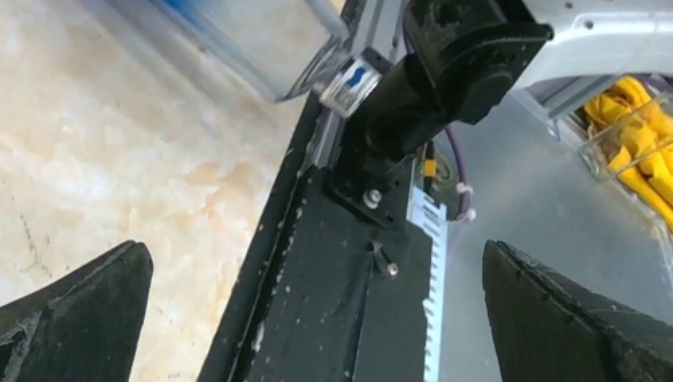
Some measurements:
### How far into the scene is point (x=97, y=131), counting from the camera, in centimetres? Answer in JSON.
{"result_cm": 31.0}

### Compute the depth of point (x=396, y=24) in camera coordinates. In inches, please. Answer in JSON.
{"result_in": 24.8}

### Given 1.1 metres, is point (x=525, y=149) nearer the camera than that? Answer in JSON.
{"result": true}

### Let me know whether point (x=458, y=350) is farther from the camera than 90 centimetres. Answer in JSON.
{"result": false}

